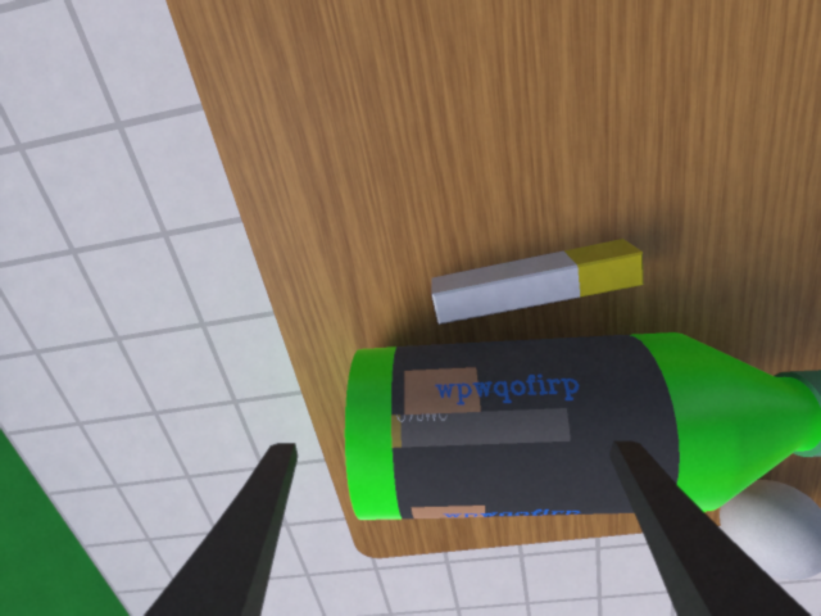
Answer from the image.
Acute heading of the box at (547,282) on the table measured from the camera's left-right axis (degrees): 13
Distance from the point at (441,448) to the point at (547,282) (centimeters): 6.8
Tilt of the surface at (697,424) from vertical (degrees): 56
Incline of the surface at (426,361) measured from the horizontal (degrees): 85
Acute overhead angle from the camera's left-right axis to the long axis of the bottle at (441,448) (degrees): 5
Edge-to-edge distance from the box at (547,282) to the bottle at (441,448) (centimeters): 0.8
